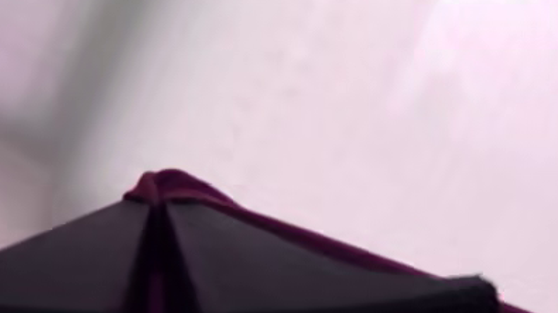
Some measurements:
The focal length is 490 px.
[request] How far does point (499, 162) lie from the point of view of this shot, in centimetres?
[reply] 76cm, roughly.
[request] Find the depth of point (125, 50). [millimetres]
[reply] Somewhere near 627mm.
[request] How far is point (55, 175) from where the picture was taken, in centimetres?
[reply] It's 67cm away.
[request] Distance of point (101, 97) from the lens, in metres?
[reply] Looks like 0.64m.
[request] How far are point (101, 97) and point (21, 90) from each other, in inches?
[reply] They're about 5in apart.
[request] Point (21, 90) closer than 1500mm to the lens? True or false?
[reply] True.
